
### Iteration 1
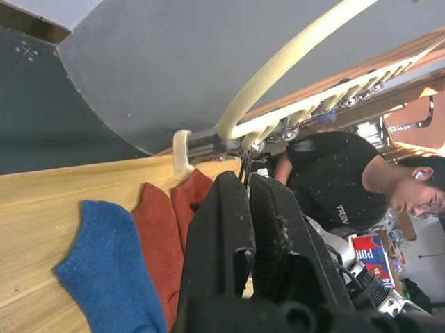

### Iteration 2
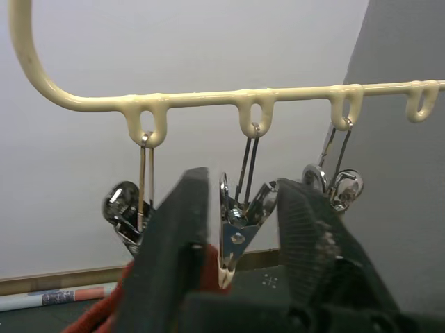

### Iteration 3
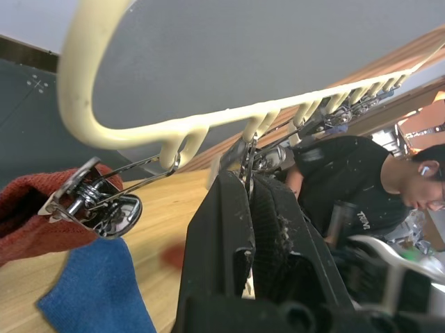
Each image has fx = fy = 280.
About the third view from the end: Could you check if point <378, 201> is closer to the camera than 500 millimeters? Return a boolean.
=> False
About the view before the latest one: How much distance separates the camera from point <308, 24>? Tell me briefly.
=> Approximately 666 millimeters.

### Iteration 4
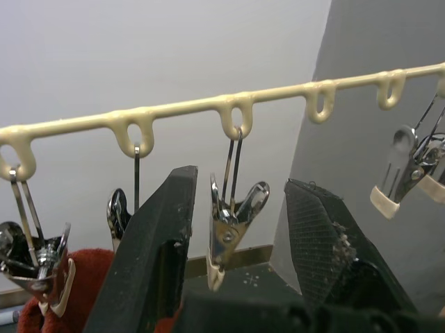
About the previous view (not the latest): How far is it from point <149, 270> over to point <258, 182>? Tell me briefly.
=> ~327 millimeters

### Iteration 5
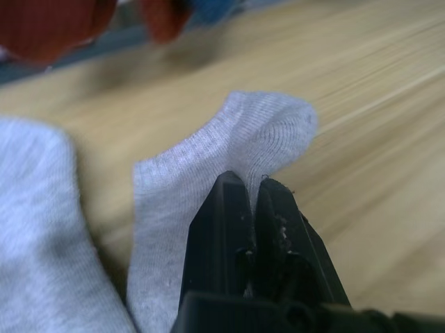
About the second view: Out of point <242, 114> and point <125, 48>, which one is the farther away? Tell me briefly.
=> Point <125, 48> is the more distant one.
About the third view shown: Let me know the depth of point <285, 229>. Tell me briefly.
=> It's roughly 67 millimeters from the lens.
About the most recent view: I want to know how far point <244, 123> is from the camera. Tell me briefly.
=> About 113 millimeters.
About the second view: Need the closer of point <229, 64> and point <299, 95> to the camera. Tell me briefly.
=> Point <299, 95> is closer.
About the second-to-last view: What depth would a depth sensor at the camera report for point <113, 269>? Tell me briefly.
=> It's roughly 59 millimeters from the lens.
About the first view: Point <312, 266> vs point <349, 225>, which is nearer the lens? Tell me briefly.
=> That would be point <312, 266>.
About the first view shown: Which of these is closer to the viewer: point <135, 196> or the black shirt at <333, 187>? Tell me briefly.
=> Point <135, 196> is closer.
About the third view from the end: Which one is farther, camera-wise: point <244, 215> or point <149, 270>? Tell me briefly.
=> Point <149, 270> is further.
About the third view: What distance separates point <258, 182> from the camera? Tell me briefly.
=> The depth is 87 millimeters.
